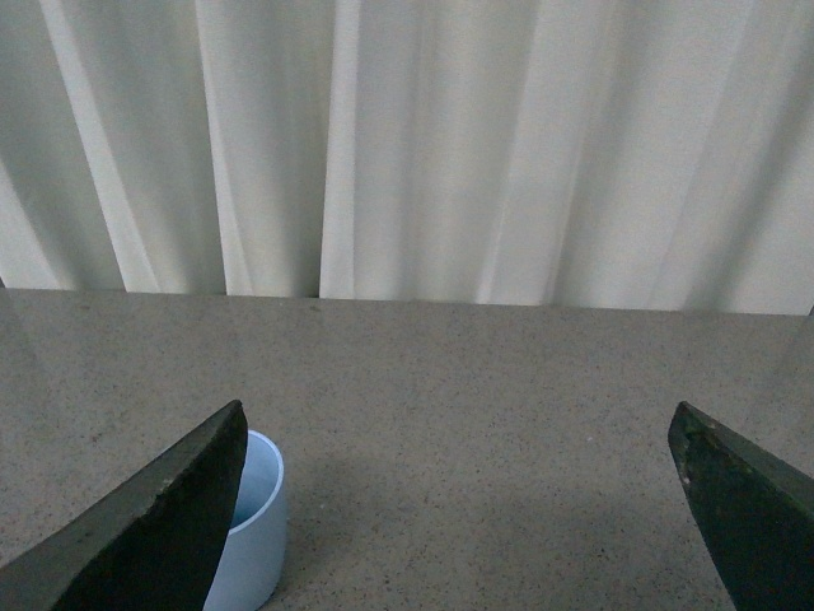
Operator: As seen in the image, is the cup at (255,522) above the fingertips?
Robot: No.
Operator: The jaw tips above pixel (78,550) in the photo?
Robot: Yes.
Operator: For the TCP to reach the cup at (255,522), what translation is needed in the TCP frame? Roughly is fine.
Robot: Left 89 mm; down 162 mm; forward 100 mm.
